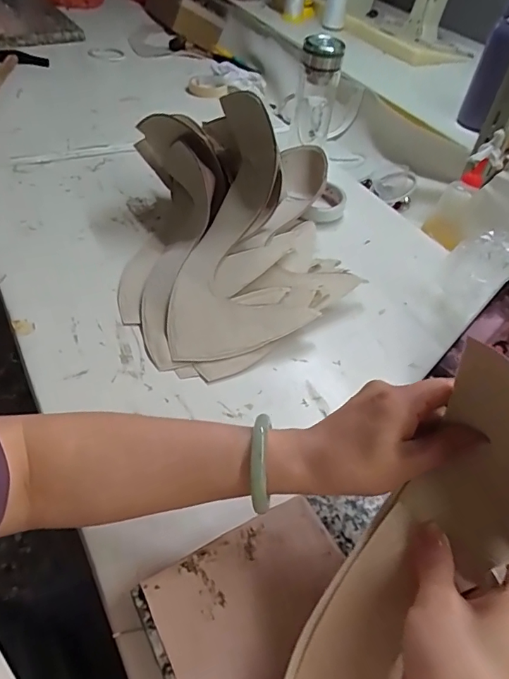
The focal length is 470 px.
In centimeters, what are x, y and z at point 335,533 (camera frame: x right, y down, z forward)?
(6.7, 16.0, 38.7)

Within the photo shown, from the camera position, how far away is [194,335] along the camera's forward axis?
53.5cm

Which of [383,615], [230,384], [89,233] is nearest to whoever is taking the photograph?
[383,615]

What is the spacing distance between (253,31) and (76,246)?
0.980 meters

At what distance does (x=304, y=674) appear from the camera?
289 millimetres

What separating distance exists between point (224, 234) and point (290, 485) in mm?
364

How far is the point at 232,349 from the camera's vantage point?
0.529 m

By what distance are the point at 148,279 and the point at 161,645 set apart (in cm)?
40.5

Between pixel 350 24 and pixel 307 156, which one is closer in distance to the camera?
pixel 307 156

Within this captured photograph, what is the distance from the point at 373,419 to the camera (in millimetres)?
303

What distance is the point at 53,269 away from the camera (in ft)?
2.039

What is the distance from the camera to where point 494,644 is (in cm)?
24.6

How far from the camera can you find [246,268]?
1.890 feet

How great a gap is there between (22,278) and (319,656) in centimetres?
53.5

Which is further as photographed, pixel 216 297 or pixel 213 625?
pixel 216 297

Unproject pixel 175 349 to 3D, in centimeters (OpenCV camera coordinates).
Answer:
(-8.9, 1.1, 52.6)

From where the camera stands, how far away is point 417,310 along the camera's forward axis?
2.086ft

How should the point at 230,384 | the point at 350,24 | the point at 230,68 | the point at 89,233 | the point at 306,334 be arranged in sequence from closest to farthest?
the point at 230,384
the point at 306,334
the point at 89,233
the point at 230,68
the point at 350,24

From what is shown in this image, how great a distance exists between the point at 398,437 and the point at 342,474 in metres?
0.044

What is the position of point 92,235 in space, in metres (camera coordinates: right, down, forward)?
(-0.236, -0.151, 0.683)

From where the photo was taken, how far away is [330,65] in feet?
2.417

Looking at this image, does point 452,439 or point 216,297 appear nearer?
point 452,439

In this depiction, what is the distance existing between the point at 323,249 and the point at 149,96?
0.725 metres
